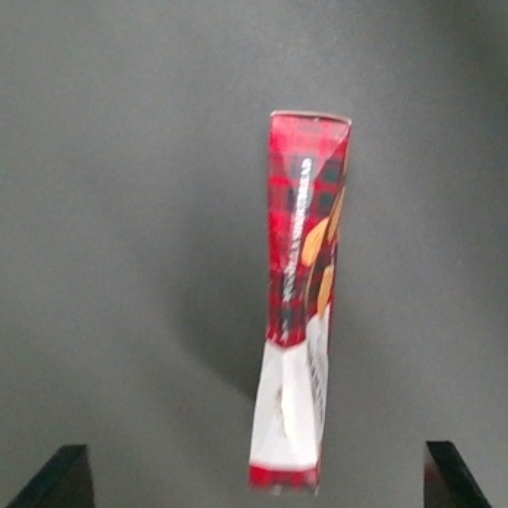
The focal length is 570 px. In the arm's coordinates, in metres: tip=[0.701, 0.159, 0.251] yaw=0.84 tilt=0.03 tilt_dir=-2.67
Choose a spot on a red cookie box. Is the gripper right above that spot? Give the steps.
Red cookie box: at (299, 341)
Where the gripper would land: (279, 326)
Gap right in the picture ≈ 0.011 m
Gap up in the picture ≈ -0.011 m
Picture right, in the arm's axes = (cos(yaw), sin(yaw)) = (cos(0.84), sin(0.84)) = (0.667, 0.745)
Picture up, in the arm's axes = (-sin(yaw), cos(yaw)) = (-0.745, 0.667)
Move = gap right * picture right + gap up * picture up = 0.011 * (0.667, 0.745) + (-0.011) * (-0.745, 0.667) = (0.016, 0.001) m
Target = tip + move = (0.701, 0.159) + (0.016, 0.001) = (0.717, 0.160) m
Length of the move = sqrt(0.016^2 + 0.001^2) = 0.016 m
Lined up (within 0.02 m)? 0.016 < 0.02, so yes
